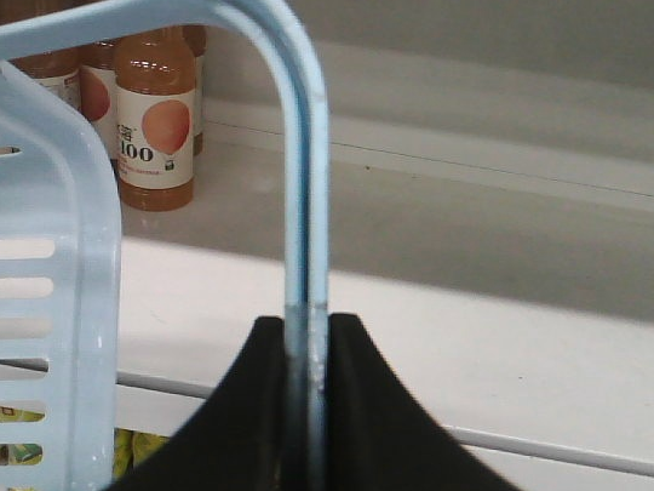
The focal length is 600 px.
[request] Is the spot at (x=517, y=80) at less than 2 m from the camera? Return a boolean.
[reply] True
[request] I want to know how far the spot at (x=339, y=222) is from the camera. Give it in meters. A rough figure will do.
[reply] 0.54 m
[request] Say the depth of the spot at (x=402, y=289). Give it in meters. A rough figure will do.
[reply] 0.47 m
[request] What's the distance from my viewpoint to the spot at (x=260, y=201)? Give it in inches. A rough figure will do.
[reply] 22 in
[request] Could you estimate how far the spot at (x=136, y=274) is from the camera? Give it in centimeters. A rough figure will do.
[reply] 45 cm
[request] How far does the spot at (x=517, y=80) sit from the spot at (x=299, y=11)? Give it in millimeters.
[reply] 232 mm
